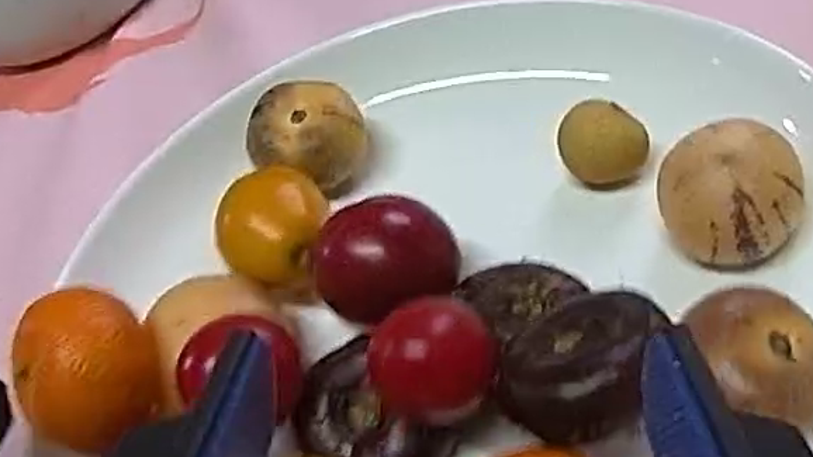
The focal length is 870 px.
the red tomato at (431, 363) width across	0.029 m
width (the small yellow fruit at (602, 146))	0.029 m
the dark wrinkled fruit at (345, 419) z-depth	0.200 m
